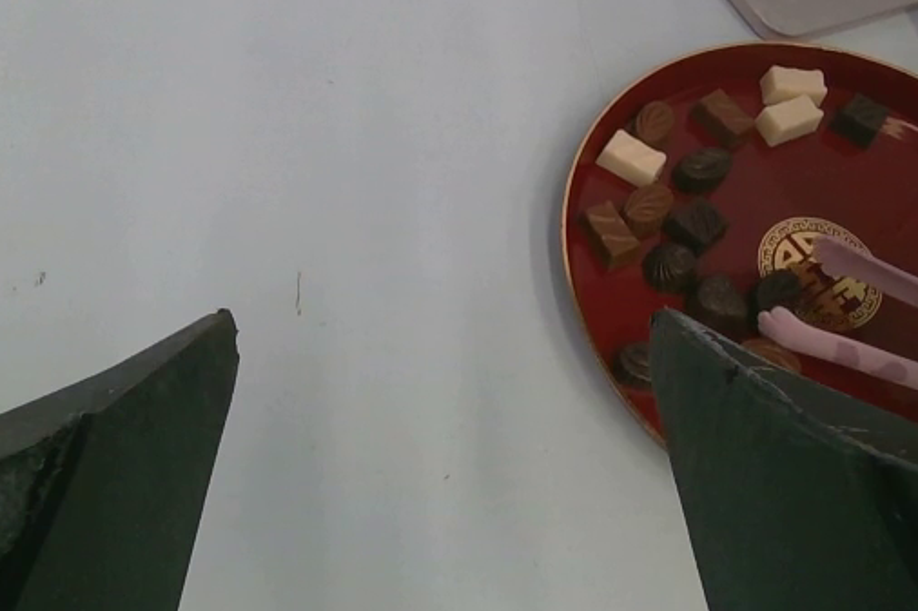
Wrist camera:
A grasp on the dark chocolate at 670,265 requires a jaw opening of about three centimetres.
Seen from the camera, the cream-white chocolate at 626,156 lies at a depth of forty-one centimetres.
